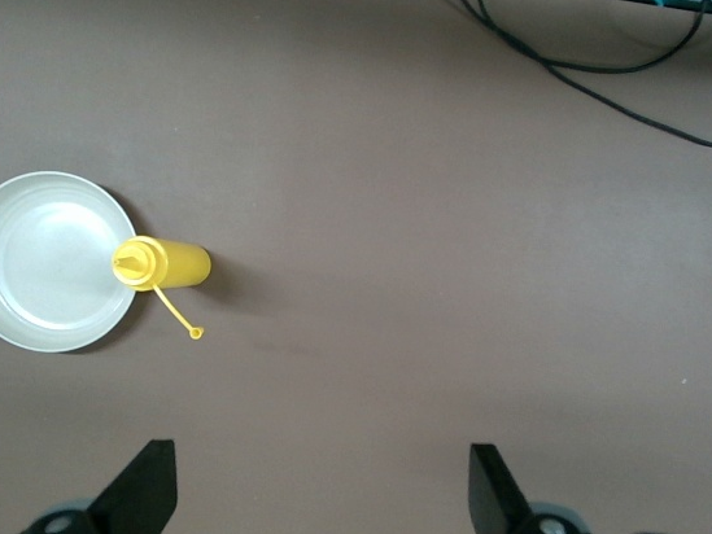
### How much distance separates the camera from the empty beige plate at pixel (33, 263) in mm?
567 millimetres.

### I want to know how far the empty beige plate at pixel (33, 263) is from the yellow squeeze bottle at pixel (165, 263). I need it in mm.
243 millimetres.

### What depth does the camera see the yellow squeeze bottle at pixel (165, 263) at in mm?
431 millimetres.

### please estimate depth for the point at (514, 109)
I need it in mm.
572 millimetres.

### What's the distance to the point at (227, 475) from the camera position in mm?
574 millimetres.

